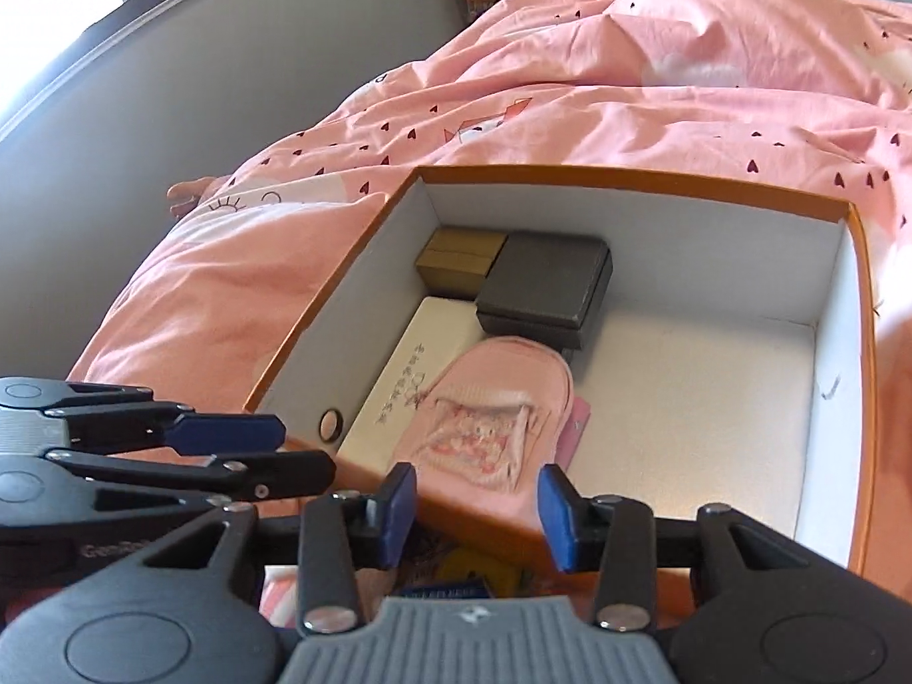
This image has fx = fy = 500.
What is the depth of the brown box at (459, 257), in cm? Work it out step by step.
Real span: about 5.3 cm
Opposite edges: (456, 297), (463, 228)
Span in the image = sqrt((463 - 456)^2 + (297 - 228)^2) = 69 px
Distance = focal length * real span / span in the image = 500 * 5.3 / 69 = 38.4 cm
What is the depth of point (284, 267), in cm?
38.7
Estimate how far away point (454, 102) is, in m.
0.58
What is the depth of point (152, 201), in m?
1.11
